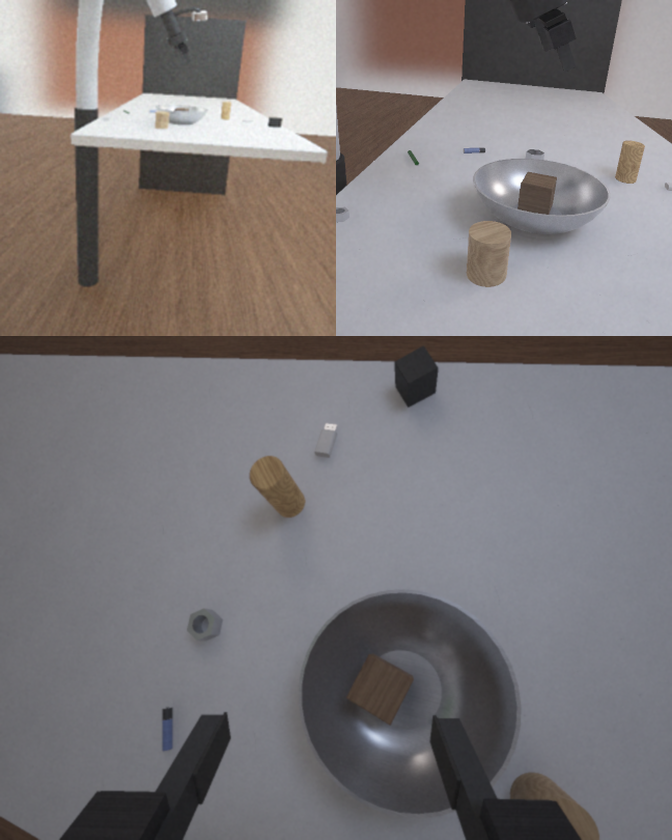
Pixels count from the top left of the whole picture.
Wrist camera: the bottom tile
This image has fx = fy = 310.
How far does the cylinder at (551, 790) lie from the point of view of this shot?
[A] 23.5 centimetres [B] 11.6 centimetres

A

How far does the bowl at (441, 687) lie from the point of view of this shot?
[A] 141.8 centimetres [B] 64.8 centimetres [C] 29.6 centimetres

C

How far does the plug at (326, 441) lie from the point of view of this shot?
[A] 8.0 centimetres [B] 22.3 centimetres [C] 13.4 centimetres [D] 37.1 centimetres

D

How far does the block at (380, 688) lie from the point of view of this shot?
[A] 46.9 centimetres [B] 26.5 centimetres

B

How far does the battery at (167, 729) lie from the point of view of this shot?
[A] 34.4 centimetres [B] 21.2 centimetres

A

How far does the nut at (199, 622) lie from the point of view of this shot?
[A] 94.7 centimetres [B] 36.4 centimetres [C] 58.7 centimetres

B

